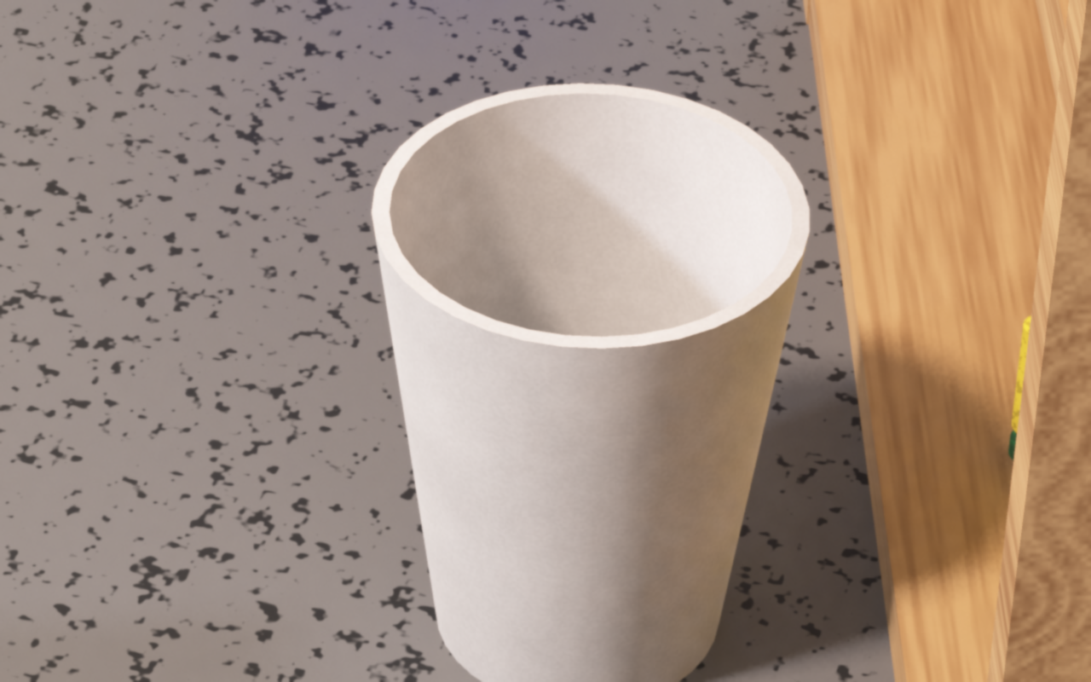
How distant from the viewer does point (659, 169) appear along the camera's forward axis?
751mm

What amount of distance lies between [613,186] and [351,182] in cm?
13.6

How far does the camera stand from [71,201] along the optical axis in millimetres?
873

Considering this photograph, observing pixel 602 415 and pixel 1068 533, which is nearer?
pixel 1068 533

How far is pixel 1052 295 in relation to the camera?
1.885 ft

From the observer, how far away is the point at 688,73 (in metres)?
0.914

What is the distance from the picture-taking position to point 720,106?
2.968ft

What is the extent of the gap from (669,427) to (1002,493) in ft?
0.345

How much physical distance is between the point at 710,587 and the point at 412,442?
0.201ft

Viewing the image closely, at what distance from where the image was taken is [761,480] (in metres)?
0.808

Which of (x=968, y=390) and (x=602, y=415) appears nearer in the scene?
(x=602, y=415)

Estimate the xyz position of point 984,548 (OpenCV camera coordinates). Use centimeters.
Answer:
(8.2, 3.9, 77.5)

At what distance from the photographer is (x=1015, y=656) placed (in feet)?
2.026

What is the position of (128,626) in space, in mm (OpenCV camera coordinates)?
(-78, 53, 772)

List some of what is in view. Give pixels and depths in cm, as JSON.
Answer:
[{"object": "cup", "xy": [585, 435], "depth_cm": 70.4}]

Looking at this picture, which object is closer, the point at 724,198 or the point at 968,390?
the point at 724,198

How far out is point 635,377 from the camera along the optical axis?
695mm

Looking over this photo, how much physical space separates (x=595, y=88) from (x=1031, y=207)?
14.5 centimetres
